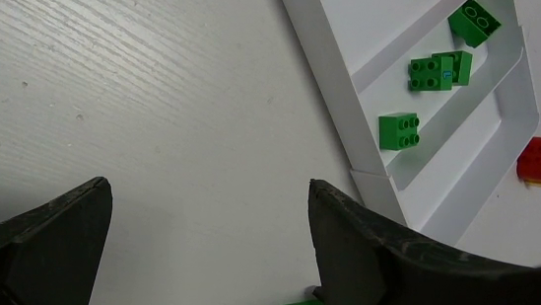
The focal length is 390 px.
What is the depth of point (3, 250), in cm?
7.9
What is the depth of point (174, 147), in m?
0.264
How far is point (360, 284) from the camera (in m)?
0.092
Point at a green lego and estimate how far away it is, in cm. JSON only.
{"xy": [471, 22], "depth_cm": 39.6}
